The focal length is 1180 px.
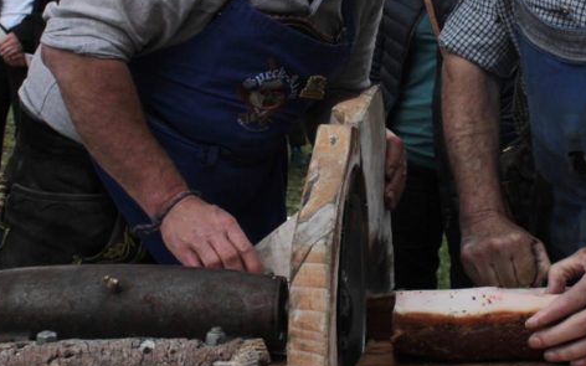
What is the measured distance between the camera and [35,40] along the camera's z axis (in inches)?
223

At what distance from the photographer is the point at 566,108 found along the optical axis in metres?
2.13

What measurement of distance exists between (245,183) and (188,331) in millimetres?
816

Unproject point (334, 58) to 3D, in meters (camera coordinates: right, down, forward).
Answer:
(0.08, -0.25, 2.36)

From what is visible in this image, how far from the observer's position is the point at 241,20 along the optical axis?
218 cm

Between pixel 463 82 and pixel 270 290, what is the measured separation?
0.88 m

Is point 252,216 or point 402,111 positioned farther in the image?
point 402,111

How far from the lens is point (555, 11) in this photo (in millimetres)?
2139

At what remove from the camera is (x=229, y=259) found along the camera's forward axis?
193 centimetres

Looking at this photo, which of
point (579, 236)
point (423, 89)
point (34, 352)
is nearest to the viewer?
point (34, 352)

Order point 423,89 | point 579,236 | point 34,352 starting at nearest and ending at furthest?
point 34,352
point 579,236
point 423,89

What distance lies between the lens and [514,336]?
69.0 inches

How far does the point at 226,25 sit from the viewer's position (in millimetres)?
2183

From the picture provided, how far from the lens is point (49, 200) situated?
8.18ft

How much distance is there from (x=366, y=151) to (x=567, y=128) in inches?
19.2

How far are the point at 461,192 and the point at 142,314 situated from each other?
2.85ft

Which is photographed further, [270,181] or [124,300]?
[270,181]

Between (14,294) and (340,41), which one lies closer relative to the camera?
(14,294)

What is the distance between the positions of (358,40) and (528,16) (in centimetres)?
47

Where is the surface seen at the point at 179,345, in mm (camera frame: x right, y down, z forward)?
(-148, 212, 1572)

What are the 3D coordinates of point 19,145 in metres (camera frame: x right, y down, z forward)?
(-0.60, -0.08, 2.60)

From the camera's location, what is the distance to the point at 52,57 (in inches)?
82.2

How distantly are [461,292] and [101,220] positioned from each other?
2.94ft
